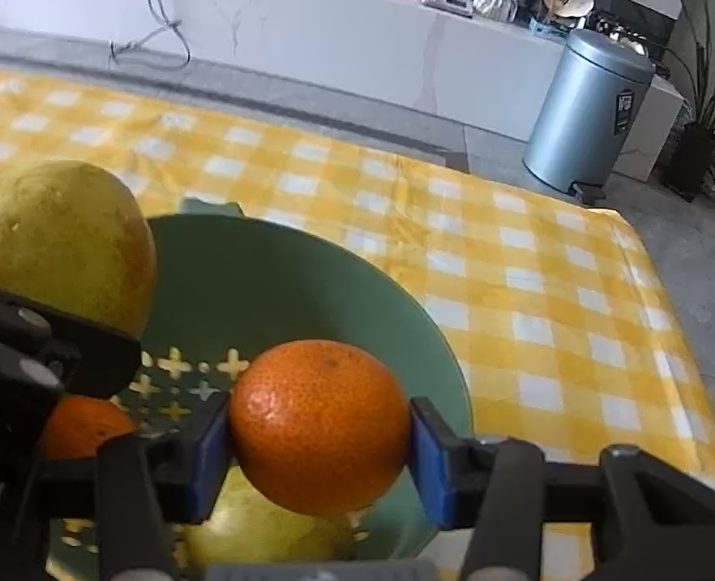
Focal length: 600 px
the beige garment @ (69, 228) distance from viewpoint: No beige garment visible
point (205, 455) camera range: 10.3 cm
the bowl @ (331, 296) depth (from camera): 30.4 cm
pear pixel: (52, 243)
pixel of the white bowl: Not in this picture
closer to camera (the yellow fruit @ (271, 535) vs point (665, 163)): The yellow fruit @ (271, 535)
